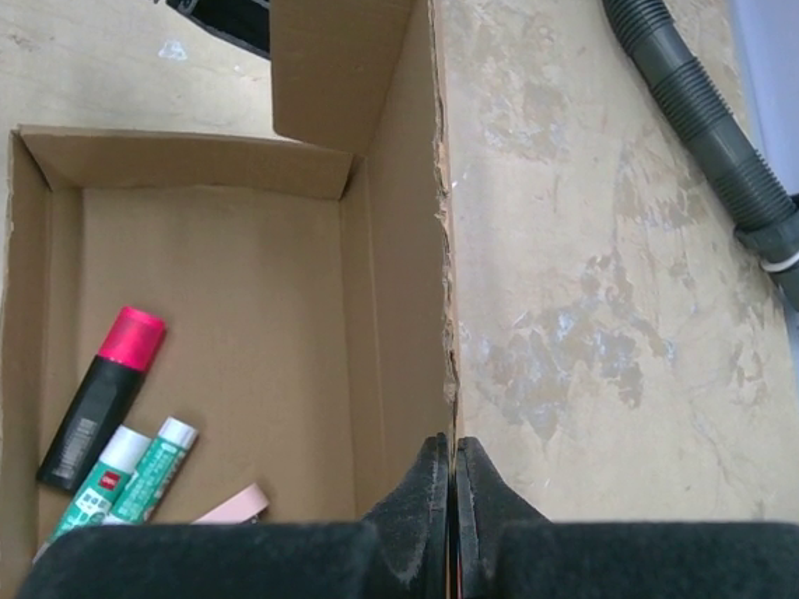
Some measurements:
Query: Should a person facing the camera turn left to look at the box at (263, 238)?
Result: No.
Query: Is it true that the lid at (126, 445) is anywhere but the left half of the image?
Result: No.
